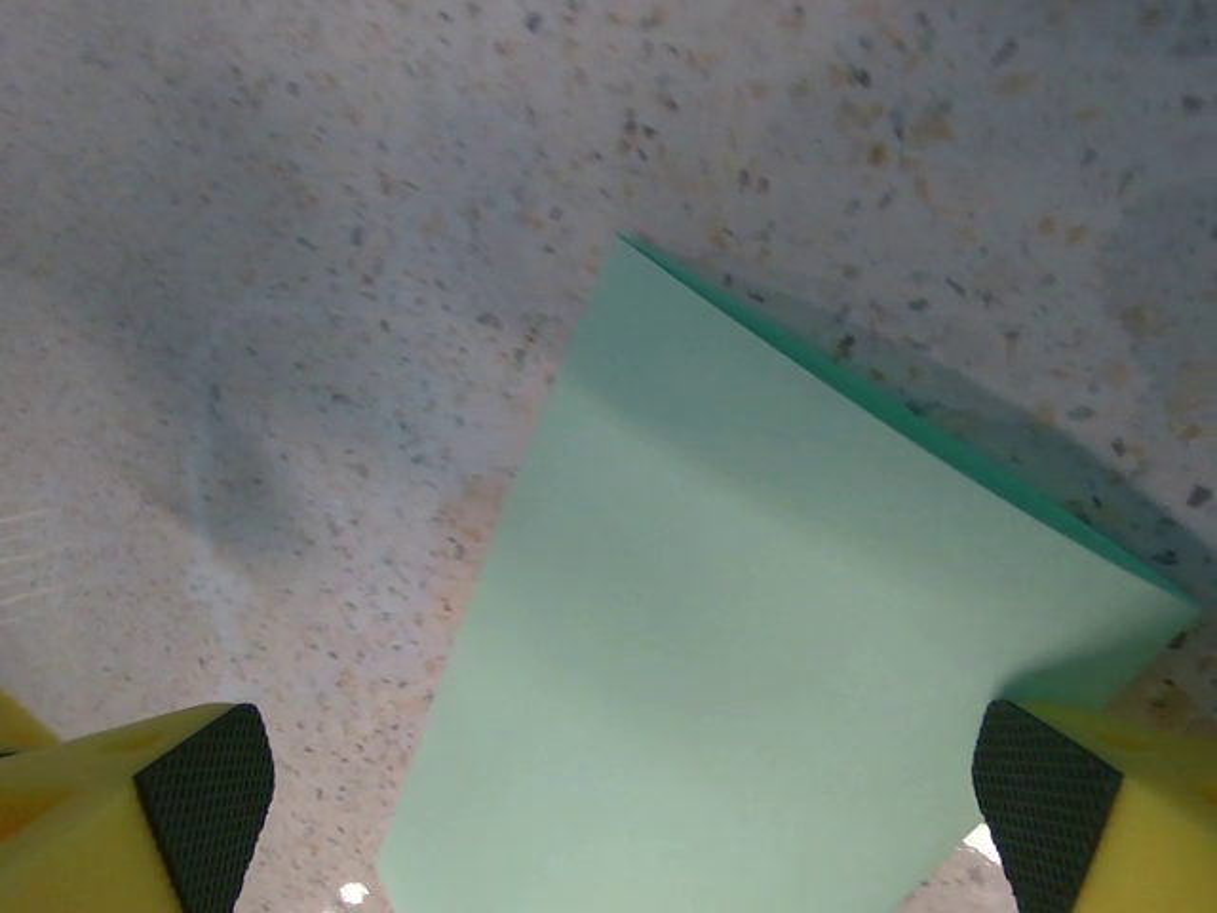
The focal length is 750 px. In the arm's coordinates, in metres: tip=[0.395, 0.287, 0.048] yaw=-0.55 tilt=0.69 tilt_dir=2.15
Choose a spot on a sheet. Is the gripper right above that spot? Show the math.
Sheet: pixel (761, 647)
Where the gripper would land: (753, 642)
Gap right in the picture ≈ 0.001 m
Gap up in the picture ≈ 0.000 m
Picture right, in the arm's axes = (cos(yaw), sin(yaw)) = (cos(-0.55), sin(-0.55)) = (0.853, -0.523)
Picture up, in the arm's axes = (-sin(yaw), cos(yaw)) = (0.523, 0.853)
Move = gap right × picture right + gap up × picture up = 0.001 × (0.853, -0.523) + 0.000 × (0.523, 0.853) = (0.001, -0.001) m
New position = tip + move = (0.395, 0.287) + (0.001, -0.001) = (0.396, 0.286) m
Distance to move = √(0.001² + (-0.001)²) = 0.001 m
Lined up (within 0.02 m)? 0.001 < 0.02, so yes
